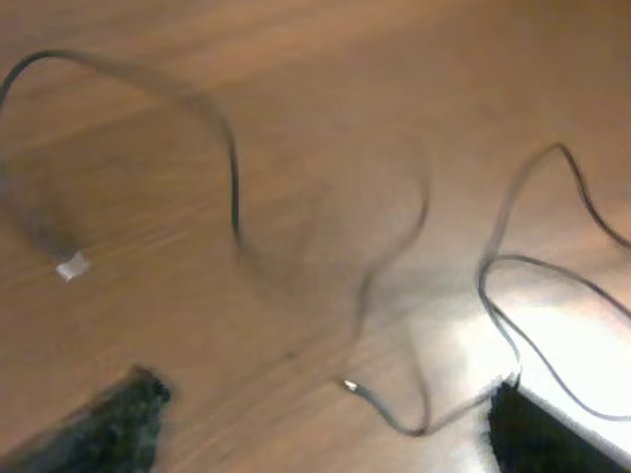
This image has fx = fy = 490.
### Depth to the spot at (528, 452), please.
8.1 cm

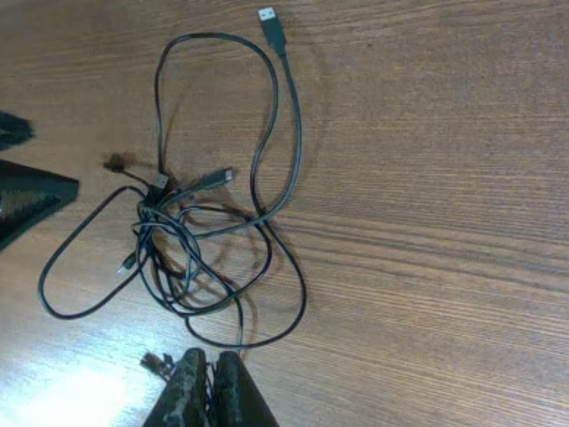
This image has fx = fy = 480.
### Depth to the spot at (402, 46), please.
34.7 cm

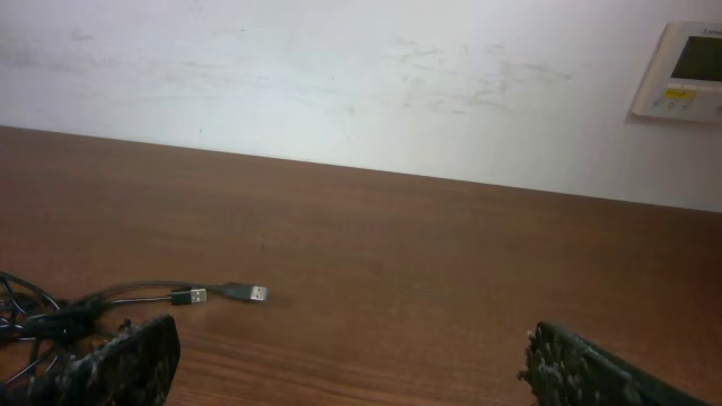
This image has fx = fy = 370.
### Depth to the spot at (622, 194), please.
59.9 cm

